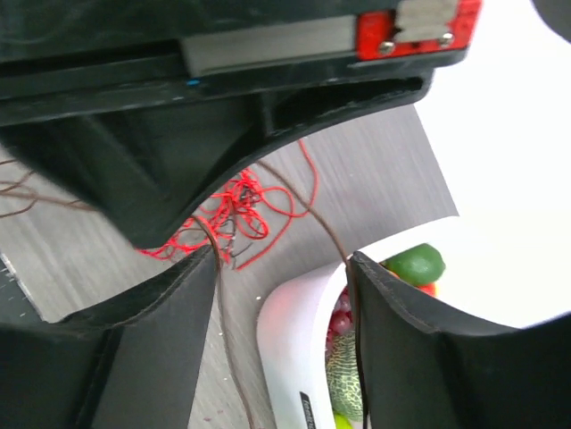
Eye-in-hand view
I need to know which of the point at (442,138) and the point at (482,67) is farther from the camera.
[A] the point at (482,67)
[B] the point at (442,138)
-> [B]
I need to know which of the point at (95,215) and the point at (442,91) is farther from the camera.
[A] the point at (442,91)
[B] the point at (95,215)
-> [A]
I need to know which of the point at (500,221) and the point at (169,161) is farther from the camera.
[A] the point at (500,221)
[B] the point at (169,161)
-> [A]
